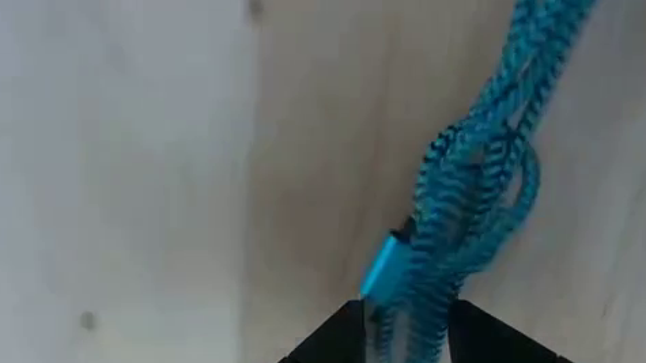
The end effector points straight at the blue plug at <388, 267> after shifting 0.4 centimeters to the left and 1.3 centimeters up.
The distance from the camera to the blue plug at <388, 267> comes out to 10.6 centimeters.
